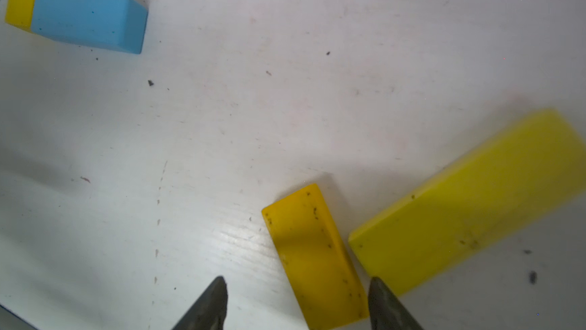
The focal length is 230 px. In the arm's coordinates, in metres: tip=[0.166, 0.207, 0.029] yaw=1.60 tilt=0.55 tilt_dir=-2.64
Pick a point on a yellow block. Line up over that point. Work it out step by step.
Yellow block: at (310, 246)
Spot straight below the gripper: (299, 278)
Gap right in the image: about 0.005 m
Gap up in the image: about 0.014 m
Image right, in the arm's axes = (cos(yaw), sin(yaw)) = (cos(1.60), sin(1.60)) = (-0.029, 1.000)
Image up, in the arm's axes = (-sin(yaw), cos(yaw)) = (-1.000, -0.029)
Move = gap right * image right + gap up * image up = 0.005 * (-0.029, 1.000) + 0.014 * (-1.000, -0.029) = (-0.014, 0.005) m
Target = tip + move = (0.166, 0.207) + (-0.014, 0.005) = (0.152, 0.212) m
Length of the move = sqrt((-0.014)^2 + 0.005^2) = 0.015 m
Lined up to begin with (within 0.02 m)? 0.015 < 0.02, so yes
